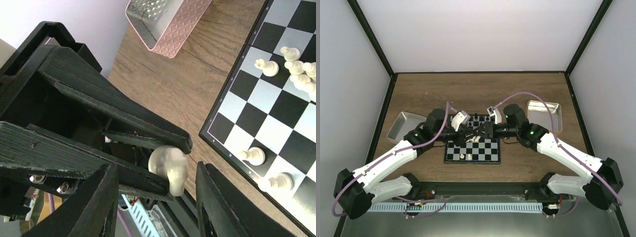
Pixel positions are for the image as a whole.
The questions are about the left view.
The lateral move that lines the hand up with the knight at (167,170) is 0.005 metres to the right.
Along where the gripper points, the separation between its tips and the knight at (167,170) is 0.007 metres.
